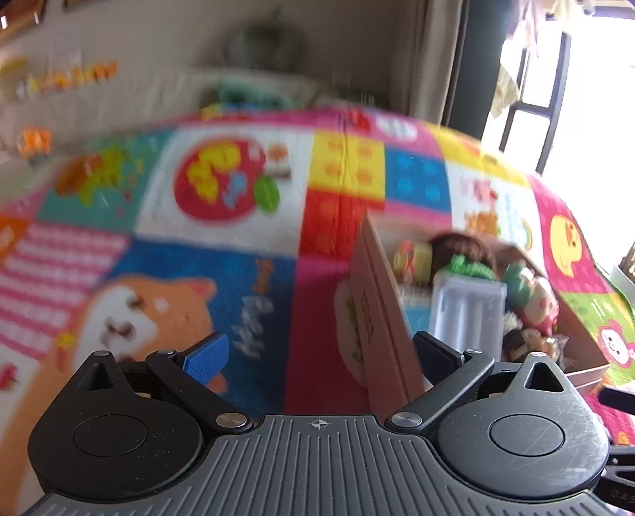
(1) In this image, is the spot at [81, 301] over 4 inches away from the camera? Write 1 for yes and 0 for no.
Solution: 1
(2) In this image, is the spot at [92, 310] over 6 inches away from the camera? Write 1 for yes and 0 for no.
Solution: 1
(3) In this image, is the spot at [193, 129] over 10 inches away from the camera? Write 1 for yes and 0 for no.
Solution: 1
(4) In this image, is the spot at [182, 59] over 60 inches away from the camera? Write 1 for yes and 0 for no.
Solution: 0
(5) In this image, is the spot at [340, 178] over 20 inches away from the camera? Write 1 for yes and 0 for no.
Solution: 0
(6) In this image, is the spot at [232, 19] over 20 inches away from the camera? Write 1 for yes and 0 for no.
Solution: 1
